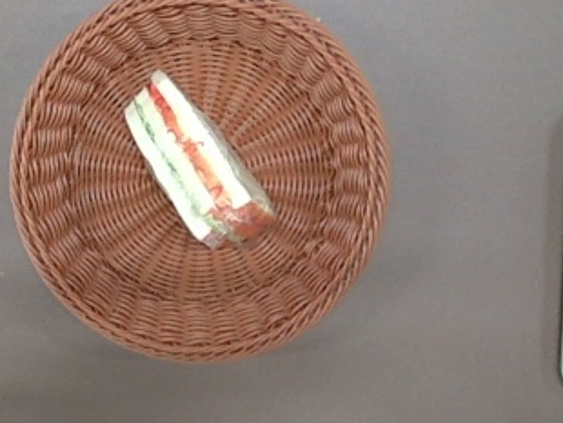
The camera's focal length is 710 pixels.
which is tinier in reality, the basket at pixel [69, 211] or the sandwich?
A: the basket
B: the sandwich
Answer:
B
I need the sandwich at the basket at pixel [69, 211]. Do I move it left or right in the picture?
A: left
B: right
Answer:
A
